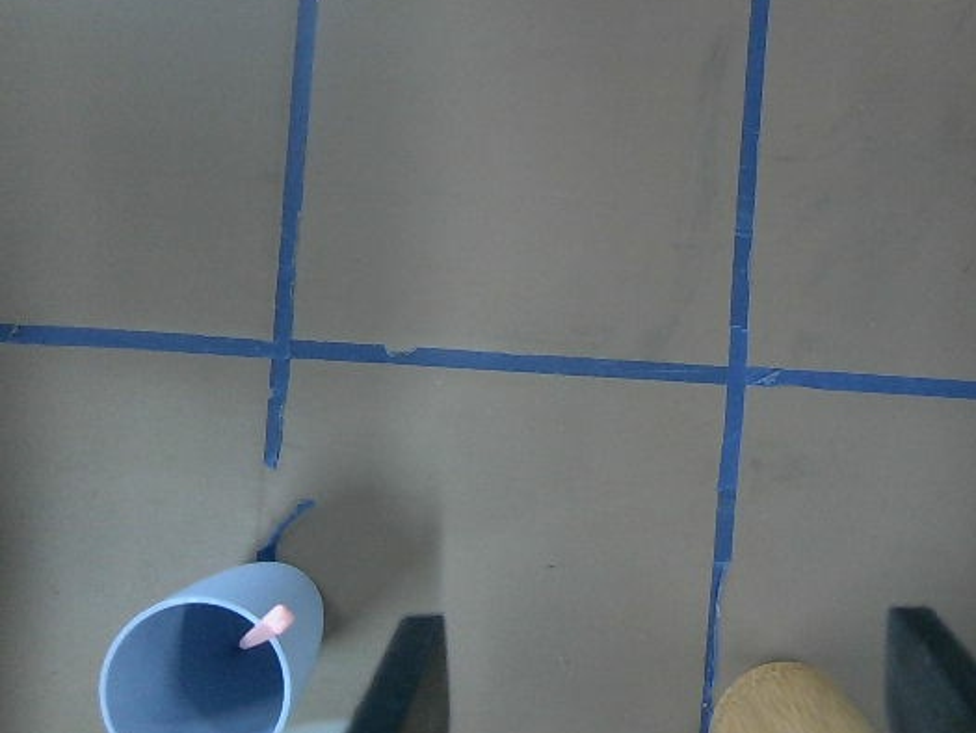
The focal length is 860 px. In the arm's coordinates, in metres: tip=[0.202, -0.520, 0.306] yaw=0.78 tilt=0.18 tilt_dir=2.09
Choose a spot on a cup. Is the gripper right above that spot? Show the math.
Cup: pixel (192, 702)
Spot straight below the gripper: (598, 470)
Error right in the picture ≈ -0.195 m
Error up in the picture ≈ -0.099 m
Picture right, in the arm's axes = (cos(yaw), sin(yaw)) = (cos(0.78), sin(0.78)) = (0.711, 0.703)
Picture up, in the arm's axes = (-sin(yaw), cos(yaw)) = (-0.703, 0.711)
Move = error right × picture right + error up × picture up = -0.195 × (0.711, 0.703) + (-0.099) × (-0.703, 0.711) = (-0.069, -0.207) m
Goal = tip + move = (0.202, -0.520) + (-0.069, -0.207) = (0.133, -0.727) m
Distance to move = √((-0.069)² + (-0.207)²) = 0.218 m
Lined up (within 0.02 m)? 0.218 ≥ 0.02, so no
